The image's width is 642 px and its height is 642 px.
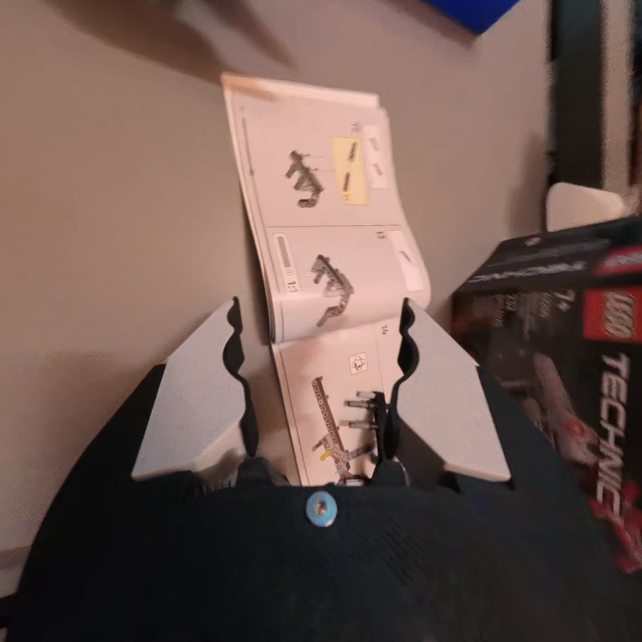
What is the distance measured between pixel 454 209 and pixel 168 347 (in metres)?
0.28

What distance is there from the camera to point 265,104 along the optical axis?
0.20 meters

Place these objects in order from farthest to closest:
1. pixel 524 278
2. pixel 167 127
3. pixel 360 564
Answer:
pixel 524 278 → pixel 167 127 → pixel 360 564

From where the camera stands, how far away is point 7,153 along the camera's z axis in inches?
5.76

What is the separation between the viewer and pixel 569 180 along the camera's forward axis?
32.6 centimetres

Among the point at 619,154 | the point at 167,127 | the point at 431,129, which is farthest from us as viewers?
the point at 619,154

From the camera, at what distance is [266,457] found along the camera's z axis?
0.20 metres

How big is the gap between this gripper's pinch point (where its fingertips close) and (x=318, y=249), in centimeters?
5.3

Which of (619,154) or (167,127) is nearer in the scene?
(167,127)

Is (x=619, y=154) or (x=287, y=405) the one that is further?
(x=619, y=154)

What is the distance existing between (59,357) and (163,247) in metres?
0.09

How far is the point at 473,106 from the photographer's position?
10.58 inches

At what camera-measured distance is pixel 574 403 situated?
0.562 ft

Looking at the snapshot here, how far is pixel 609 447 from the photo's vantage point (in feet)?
0.51

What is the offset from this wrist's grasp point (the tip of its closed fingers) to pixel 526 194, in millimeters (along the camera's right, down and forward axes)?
(228, -126, 146)

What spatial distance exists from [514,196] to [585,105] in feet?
0.60

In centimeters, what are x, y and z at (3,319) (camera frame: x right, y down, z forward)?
(-17.3, -0.1, 14.7)

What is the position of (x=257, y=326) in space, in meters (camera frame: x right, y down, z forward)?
(-0.046, 0.004, 0.197)

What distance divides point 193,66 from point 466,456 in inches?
10.24

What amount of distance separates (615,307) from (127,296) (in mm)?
290

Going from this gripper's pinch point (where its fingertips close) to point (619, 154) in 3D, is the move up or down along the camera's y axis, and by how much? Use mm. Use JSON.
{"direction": "up", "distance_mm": 211}

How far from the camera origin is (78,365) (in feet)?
0.52

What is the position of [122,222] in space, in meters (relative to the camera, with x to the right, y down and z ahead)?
(-0.122, -0.061, 0.166)

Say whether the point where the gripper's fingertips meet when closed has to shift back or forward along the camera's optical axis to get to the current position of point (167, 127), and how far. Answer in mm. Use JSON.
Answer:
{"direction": "forward", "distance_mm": 21}

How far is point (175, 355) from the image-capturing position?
0.297ft

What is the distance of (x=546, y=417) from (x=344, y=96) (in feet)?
0.94

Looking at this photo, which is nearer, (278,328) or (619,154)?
(278,328)
